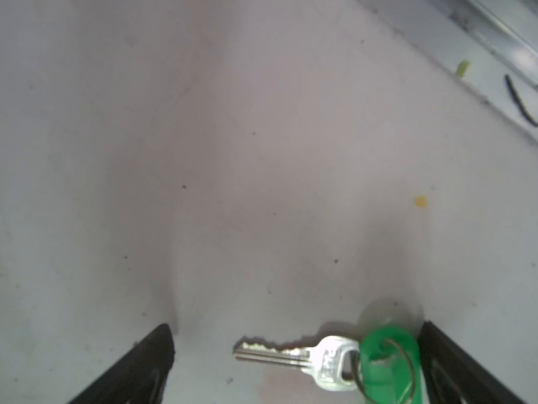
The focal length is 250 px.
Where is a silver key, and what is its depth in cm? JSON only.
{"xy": [319, 361], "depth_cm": 10.1}
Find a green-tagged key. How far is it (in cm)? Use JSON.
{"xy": [390, 364], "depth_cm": 9.7}
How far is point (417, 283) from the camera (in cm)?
9.4
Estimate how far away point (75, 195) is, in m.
0.094
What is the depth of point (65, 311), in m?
0.103
